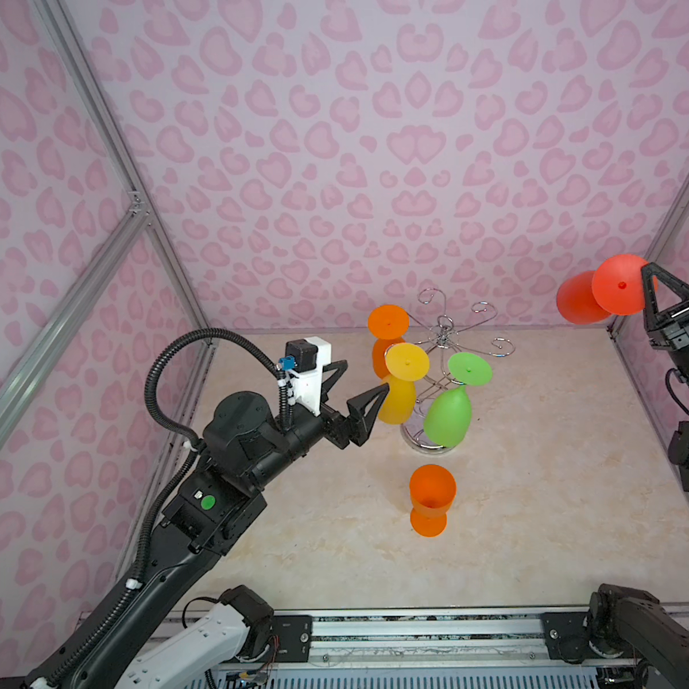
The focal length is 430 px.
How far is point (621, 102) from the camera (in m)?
0.829
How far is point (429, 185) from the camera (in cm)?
95.0
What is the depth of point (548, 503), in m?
0.910
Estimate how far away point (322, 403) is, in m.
0.526
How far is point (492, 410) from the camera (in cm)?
106.0
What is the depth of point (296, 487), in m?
0.933
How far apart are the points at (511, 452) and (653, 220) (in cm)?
64.1
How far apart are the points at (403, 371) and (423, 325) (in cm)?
12.9
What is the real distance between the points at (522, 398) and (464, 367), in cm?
44.0
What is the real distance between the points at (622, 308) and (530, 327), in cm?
72.8
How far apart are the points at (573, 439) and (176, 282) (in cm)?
105.2
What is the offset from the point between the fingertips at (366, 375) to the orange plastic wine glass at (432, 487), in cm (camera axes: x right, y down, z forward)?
11.0, 20.4, 15.7
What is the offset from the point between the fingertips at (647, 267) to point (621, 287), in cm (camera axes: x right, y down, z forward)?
-2.8, 2.4, 0.8
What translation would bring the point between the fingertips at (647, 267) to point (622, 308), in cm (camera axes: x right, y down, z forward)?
-2.8, 4.9, 0.8
